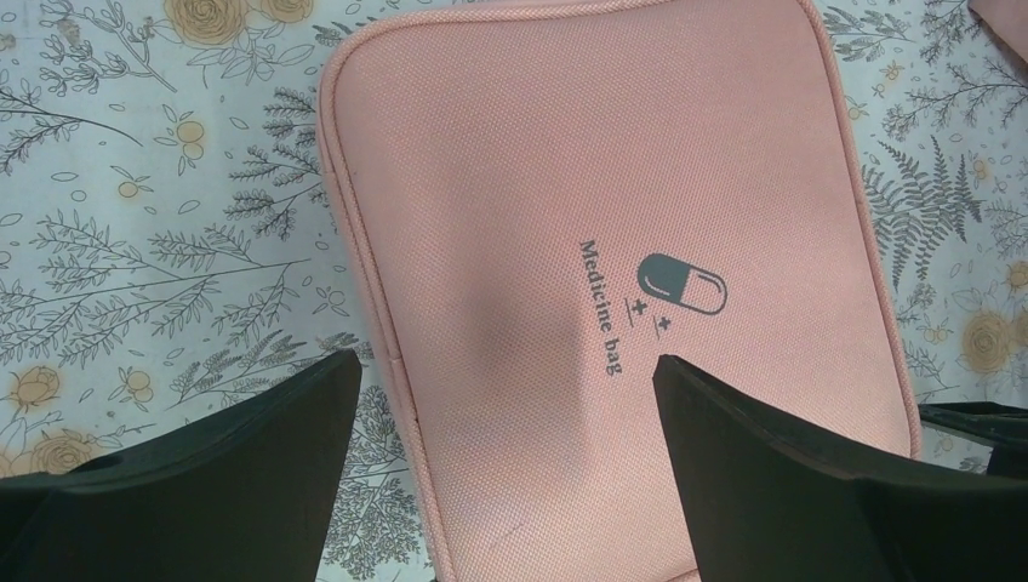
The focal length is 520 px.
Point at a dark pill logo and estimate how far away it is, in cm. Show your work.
Pixel: (675, 281)
Edges: (675, 303), (689, 264)
Size in pixels = sqrt((689 - 675)^2 + (303 - 264)^2) = 41 px
Real size ≈ 1.6 cm
Distance = focal length * real size / size in pixels = 520 * 1.6 / 41 = 20.3 cm
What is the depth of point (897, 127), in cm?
34.9
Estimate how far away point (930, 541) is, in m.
0.053
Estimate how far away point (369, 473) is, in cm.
28.4
